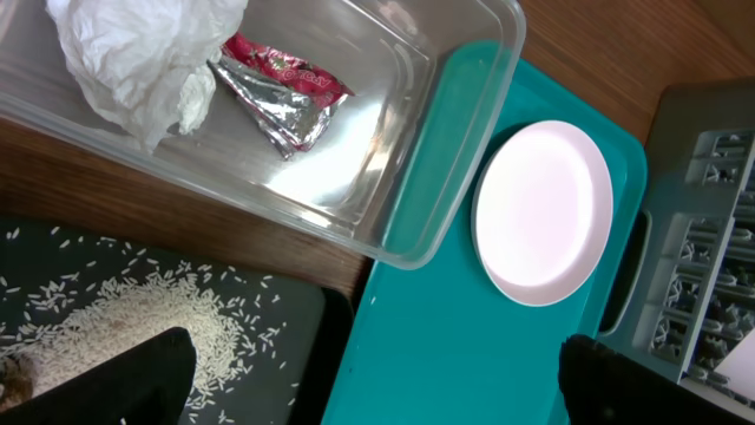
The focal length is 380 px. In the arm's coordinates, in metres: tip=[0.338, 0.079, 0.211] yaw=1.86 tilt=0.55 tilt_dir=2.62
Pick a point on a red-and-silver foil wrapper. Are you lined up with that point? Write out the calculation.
Red-and-silver foil wrapper: at (291, 119)
Where the gripper would land: (261, 232)
Error right in the picture ≈ 0.018 m
Error up in the picture ≈ 0.083 m
Picture right, in the arm's axes = (cos(yaw), sin(yaw)) = (cos(1.86), sin(1.86)) = (-0.285, 0.958)
Picture up, in the arm's axes = (-sin(yaw), cos(yaw)) = (-0.958, -0.285)
Move = error right × picture right + error up × picture up = 0.018 × (-0.285, 0.958) + 0.083 × (-0.958, -0.285) = (-0.085, -0.006) m
New position = tip + move = (0.338, 0.079) + (-0.085, -0.006) = (0.253, 0.073) m
Length of the move = √((-0.085)² + (-0.006)²) = 0.085 m
Lined up (within 0.02 m)? 0.085 ≥ 0.02, so no
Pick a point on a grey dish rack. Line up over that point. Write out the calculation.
Grey dish rack: at (682, 316)
Where the gripper would land: (261, 232)
Error right in the picture ≈ 0.399 m
Error up in the picture ≈ -0.092 m
Picture right, in the arm's axes = (cos(yaw), sin(yaw)) = (cos(1.86), sin(1.86)) = (-0.285, 0.958)
Picture up, in the arm's axes = (-sin(yaw), cos(yaw)) = (-0.958, -0.285)
Move = error right × picture right + error up × picture up = 0.399 × (-0.285, 0.958) + (-0.092) × (-0.958, -0.285) = (-0.026, 0.408) m
New position = tip + move = (0.338, 0.079) + (-0.026, 0.408) = (0.312, 0.487) m
Length of the move = √((-0.026)² + 0.408²) = 0.409 m
Lined up before the move (within 0.02 m)? 0.409 ≥ 0.02, so no
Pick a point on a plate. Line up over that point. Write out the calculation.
Plate: at (544, 196)
Where the gripper would land: (261, 232)
Error right in the picture ≈ 0.283 m
Error up in the picture ≈ 0.028 m
Picture right, in the arm's axes = (cos(yaw), sin(yaw)) = (cos(1.86), sin(1.86)) = (-0.285, 0.958)
Picture up, in the arm's axes = (-sin(yaw), cos(yaw)) = (-0.958, -0.285)
Move = error right × picture right + error up × picture up = 0.283 × (-0.285, 0.958) + 0.028 × (-0.958, -0.285) = (-0.107, 0.263) m
New position = tip + move = (0.338, 0.079) + (-0.107, 0.263) = (0.231, 0.342) m
Length of the move = √((-0.107)² + 0.263²) = 0.284 m
Lined up before the move (within 0.02 m)? 0.284 ≥ 0.02, so no
